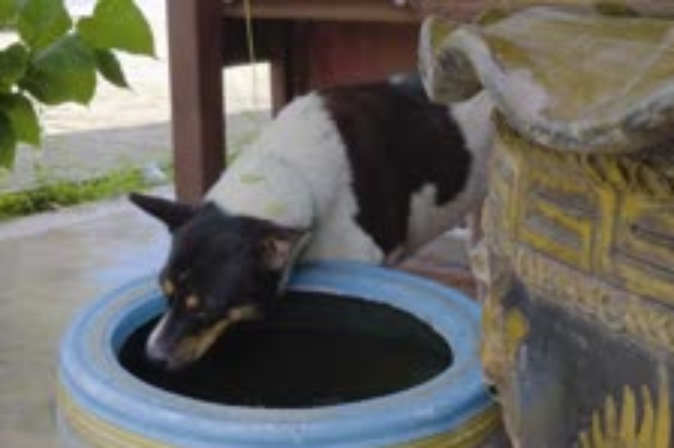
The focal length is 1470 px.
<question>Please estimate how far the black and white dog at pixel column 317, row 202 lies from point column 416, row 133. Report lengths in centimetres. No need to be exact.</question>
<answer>25cm.</answer>
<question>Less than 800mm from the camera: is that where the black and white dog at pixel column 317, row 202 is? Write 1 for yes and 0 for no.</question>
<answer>0</answer>
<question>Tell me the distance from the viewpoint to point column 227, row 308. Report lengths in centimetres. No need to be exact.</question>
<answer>161cm.</answer>
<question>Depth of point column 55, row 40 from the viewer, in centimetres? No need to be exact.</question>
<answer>175cm.</answer>
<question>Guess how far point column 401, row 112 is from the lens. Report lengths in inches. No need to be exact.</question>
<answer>78in.</answer>
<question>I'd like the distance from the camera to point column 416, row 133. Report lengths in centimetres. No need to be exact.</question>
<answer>198cm.</answer>
